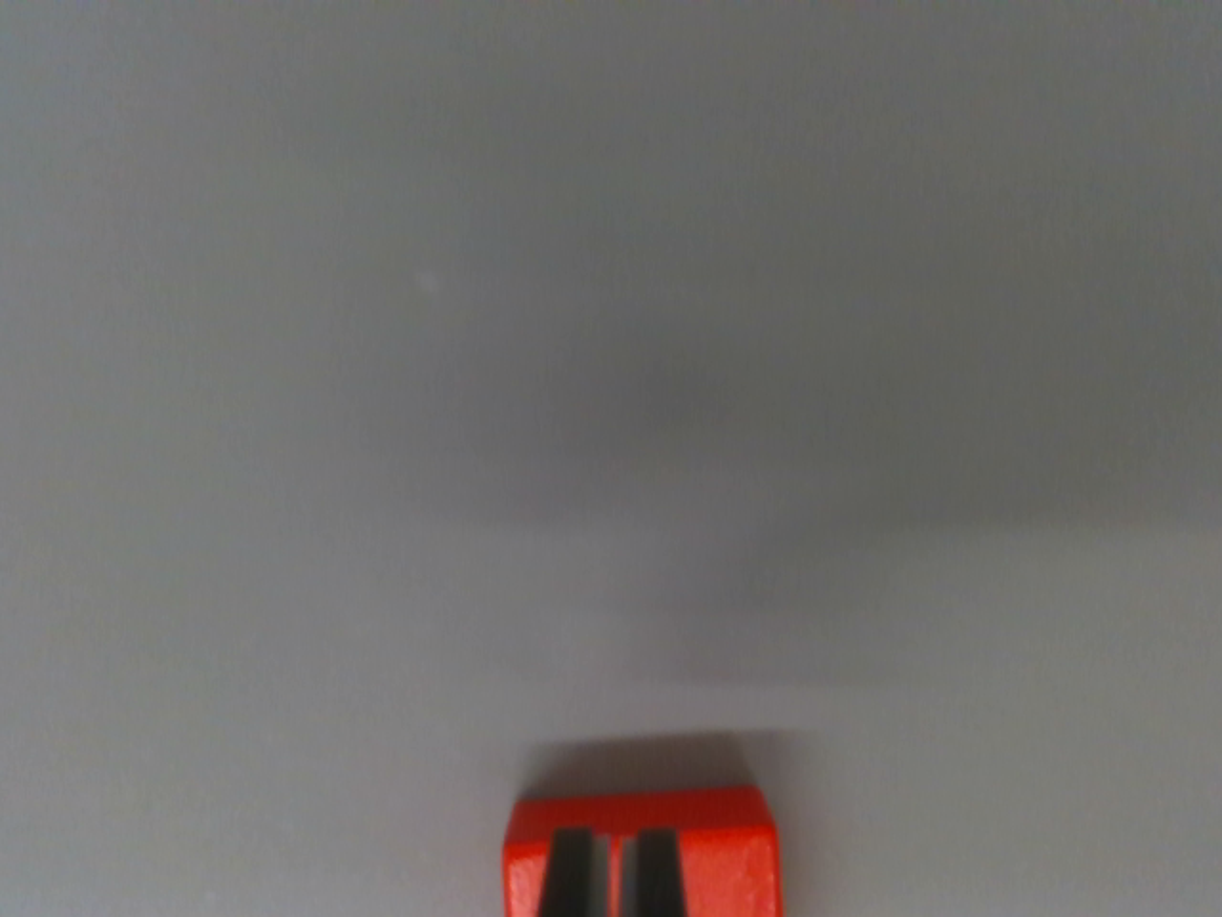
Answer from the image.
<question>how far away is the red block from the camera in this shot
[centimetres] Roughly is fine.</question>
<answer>The z-distance from the camera to the red block is 19 centimeters.</answer>
